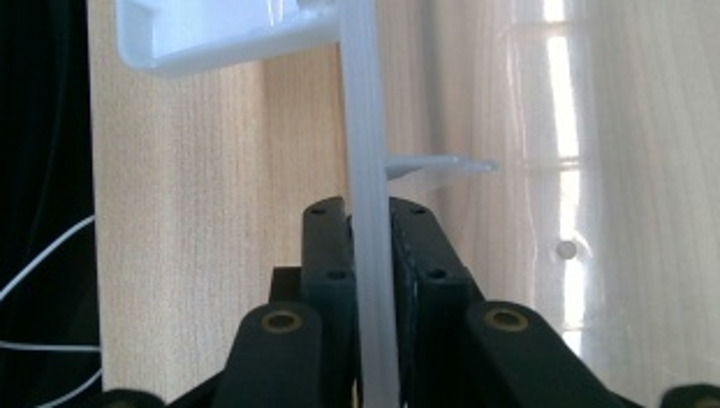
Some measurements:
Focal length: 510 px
- the spot at (531, 330) depth estimate: 2.6 inches
- farther item, the spot at (362, 1) vs the spot at (188, 274): The spot at (188, 274)
- distance between the spot at (434, 367) and the spot at (556, 61): 5.4 inches
- the spot at (598, 96) observed depth: 6.9 inches
- closest to lens, the spot at (579, 321) or the spot at (434, 367): The spot at (434, 367)
- the spot at (188, 274) to the spot at (579, 321) straight line: 5.2 inches
- depth at the spot at (556, 61): 6.9 inches
